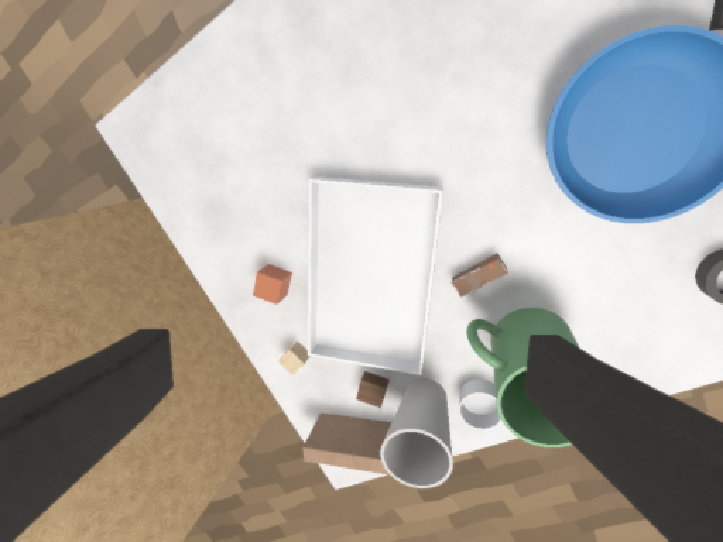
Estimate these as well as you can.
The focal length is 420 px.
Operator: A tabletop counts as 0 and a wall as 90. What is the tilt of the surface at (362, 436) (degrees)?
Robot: 90°
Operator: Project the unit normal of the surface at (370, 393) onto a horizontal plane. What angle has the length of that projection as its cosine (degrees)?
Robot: 89°
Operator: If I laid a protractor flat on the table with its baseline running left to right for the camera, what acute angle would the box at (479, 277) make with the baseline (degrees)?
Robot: 35°
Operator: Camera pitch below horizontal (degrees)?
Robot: 67°
